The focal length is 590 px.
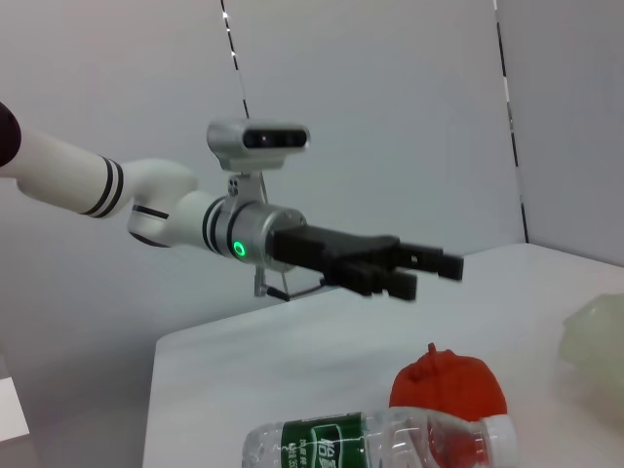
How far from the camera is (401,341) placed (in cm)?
66.5

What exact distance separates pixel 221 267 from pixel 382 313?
0.260m

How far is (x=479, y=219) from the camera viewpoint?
3.113 feet

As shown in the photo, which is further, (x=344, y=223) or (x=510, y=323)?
(x=344, y=223)

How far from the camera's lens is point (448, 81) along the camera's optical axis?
35.05 inches

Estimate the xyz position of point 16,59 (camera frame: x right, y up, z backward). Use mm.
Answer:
(-390, 227, -768)

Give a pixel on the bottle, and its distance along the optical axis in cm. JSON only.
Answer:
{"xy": [380, 439], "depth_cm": 37.6}

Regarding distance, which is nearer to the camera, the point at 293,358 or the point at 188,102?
the point at 293,358

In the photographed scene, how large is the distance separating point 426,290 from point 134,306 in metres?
0.421

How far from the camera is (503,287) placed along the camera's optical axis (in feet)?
2.560

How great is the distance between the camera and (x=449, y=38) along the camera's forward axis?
0.877 metres

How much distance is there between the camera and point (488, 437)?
367 mm

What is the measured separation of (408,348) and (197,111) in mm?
441

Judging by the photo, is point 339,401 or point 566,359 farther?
point 339,401

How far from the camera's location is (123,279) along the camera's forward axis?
849 millimetres

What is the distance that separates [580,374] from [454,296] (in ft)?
0.888

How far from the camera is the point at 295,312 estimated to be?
2.784 feet

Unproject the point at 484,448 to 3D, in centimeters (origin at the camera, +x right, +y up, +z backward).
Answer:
(10.1, -13.0, -36.4)
